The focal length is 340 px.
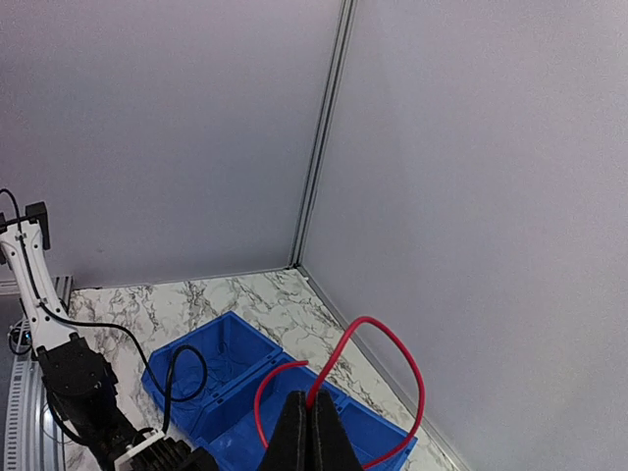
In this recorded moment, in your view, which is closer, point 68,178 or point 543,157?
point 543,157

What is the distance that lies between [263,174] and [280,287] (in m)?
0.339

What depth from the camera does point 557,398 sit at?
396mm

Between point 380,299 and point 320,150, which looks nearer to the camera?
point 380,299

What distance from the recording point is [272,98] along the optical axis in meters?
0.866

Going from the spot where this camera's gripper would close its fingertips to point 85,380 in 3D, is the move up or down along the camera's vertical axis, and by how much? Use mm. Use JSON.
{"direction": "down", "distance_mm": 75}

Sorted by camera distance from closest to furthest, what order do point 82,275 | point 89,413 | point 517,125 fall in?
1. point 89,413
2. point 517,125
3. point 82,275

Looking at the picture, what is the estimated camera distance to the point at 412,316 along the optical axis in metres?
0.702

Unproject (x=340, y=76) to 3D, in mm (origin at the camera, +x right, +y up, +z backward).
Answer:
(97, 445, -889)

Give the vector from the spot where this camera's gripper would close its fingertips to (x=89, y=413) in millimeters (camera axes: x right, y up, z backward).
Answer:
(-193, -109, -135)

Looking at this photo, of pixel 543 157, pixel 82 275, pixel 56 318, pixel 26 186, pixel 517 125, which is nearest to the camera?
pixel 56 318

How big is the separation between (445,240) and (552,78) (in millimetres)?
359

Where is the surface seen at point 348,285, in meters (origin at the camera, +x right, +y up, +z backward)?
(0.117, -0.142, -0.909)

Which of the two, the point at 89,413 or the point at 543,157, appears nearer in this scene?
the point at 89,413

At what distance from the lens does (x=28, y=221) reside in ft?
1.141

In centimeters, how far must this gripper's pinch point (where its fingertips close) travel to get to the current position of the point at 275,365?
54.4

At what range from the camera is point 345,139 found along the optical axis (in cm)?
88.9

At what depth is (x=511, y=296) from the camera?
19.35 inches

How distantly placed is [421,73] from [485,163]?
0.817 ft

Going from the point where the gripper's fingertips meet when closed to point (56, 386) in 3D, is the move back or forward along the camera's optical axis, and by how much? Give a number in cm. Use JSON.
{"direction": "forward", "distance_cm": 12.1}

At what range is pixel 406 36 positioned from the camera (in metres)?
0.652

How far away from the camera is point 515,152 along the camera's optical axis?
471 mm

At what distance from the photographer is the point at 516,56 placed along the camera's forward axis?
436 millimetres

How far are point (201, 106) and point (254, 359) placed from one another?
2.025 feet

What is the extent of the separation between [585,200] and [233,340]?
714 mm

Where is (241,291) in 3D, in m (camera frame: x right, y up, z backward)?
(-0.183, -0.169, -0.948)

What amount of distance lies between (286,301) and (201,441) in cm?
51.1
